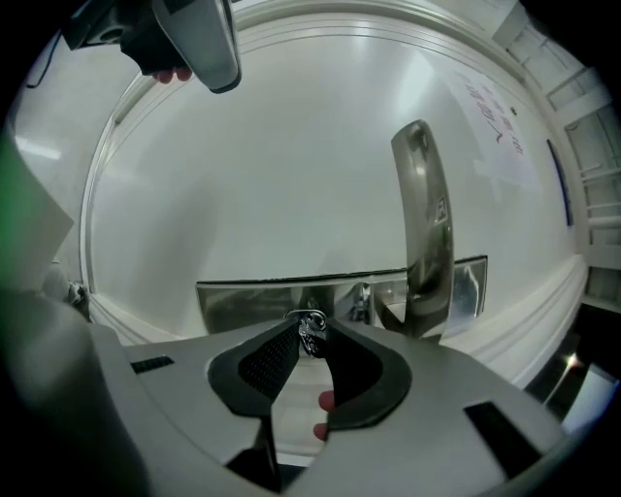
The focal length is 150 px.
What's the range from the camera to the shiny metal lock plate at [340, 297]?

About 11.6 centimetres from the camera.

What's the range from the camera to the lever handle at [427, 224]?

About 5.8 centimetres from the camera.

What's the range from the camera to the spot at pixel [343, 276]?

About 12.5 centimetres from the camera.

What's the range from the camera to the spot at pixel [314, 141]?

About 12.7 centimetres from the camera.

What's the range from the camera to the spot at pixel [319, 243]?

About 12.8 centimetres from the camera.

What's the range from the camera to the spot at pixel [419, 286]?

About 6.3 centimetres from the camera.

